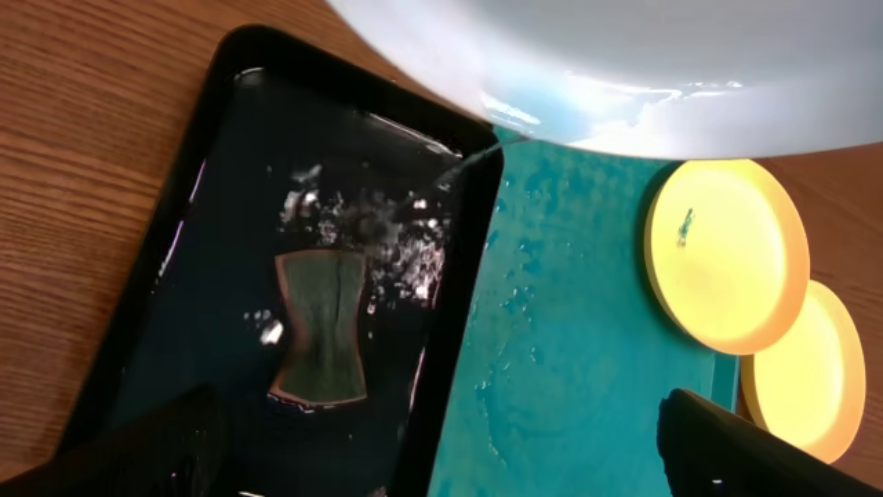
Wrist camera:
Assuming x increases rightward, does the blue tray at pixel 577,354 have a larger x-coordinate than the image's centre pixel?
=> yes
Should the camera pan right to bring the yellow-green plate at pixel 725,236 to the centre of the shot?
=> yes
